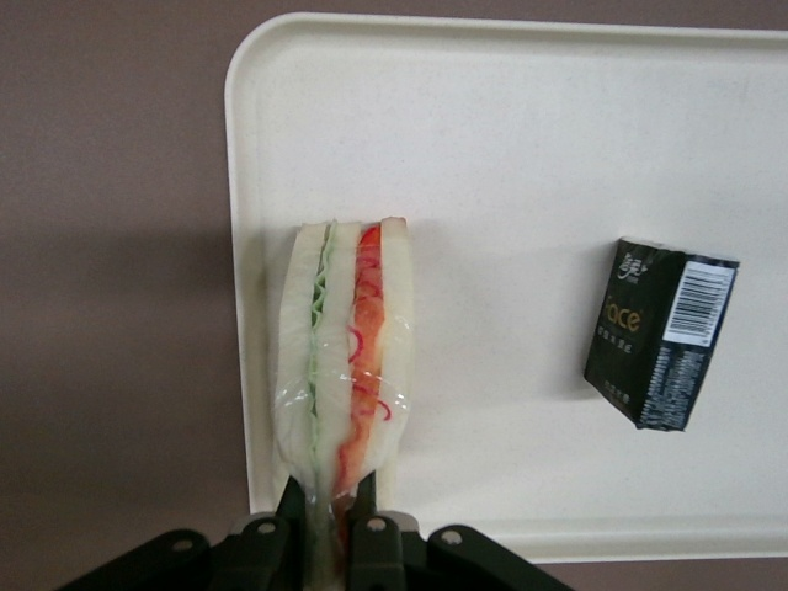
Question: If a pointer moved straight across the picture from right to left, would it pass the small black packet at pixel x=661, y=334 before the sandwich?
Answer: yes

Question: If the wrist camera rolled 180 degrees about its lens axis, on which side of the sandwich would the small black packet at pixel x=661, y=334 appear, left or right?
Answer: left

